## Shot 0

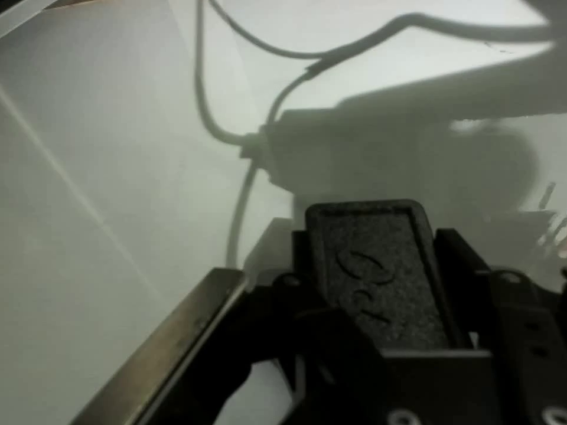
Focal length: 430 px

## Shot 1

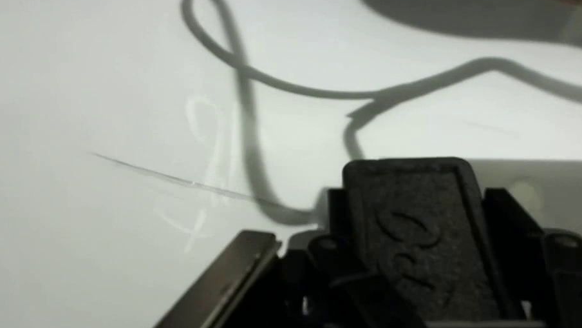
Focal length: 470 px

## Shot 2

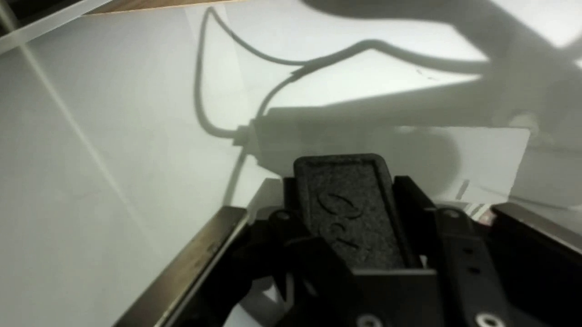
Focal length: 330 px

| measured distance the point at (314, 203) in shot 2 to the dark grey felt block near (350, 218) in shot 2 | 2 cm. |
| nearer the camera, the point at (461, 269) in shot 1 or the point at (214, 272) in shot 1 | The point at (214, 272) in shot 1. |
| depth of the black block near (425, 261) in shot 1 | 13 cm. |
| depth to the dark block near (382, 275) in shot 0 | 15 cm. |
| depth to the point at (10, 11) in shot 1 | 34 cm. |
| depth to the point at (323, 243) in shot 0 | 16 cm. |
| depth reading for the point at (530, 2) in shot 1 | 47 cm. |
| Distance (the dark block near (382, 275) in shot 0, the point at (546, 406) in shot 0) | 8 cm. |
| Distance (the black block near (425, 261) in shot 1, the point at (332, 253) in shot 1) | 3 cm. |
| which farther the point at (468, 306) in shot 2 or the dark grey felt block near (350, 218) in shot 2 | The dark grey felt block near (350, 218) in shot 2. |
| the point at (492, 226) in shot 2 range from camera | 12 cm. |
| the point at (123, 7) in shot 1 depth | 36 cm. |
